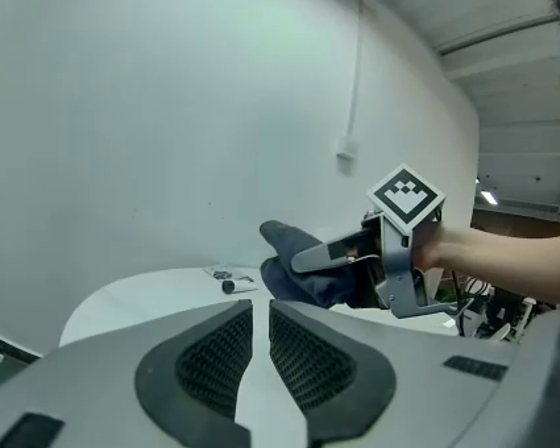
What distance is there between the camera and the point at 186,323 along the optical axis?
0.262 ft

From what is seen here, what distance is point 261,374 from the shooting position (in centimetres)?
30.8

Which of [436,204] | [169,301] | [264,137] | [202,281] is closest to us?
[436,204]

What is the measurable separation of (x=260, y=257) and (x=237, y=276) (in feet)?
0.476

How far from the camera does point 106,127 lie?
472 mm

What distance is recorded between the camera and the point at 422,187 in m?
0.195

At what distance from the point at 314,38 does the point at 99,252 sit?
1.254 meters

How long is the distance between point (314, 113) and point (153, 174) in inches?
26.48

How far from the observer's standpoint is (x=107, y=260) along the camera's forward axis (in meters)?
0.558

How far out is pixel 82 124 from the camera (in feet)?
1.420

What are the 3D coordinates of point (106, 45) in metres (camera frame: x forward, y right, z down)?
(0.386, -0.614, -0.630)

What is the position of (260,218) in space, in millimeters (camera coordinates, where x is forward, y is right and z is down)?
(755, -75, -22)

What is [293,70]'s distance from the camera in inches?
26.90

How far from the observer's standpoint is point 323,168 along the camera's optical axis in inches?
32.40

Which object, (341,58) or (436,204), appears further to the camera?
(341,58)

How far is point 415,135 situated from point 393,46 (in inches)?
22.78

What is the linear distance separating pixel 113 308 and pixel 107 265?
0.358 m

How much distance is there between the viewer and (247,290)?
594 millimetres

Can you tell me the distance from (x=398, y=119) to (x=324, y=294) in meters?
1.174

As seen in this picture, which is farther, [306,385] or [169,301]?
[169,301]

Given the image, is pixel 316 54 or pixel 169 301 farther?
pixel 316 54

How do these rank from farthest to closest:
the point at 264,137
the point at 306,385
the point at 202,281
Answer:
the point at 264,137 → the point at 202,281 → the point at 306,385

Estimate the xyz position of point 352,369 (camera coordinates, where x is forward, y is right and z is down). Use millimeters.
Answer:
(58, 24, 48)
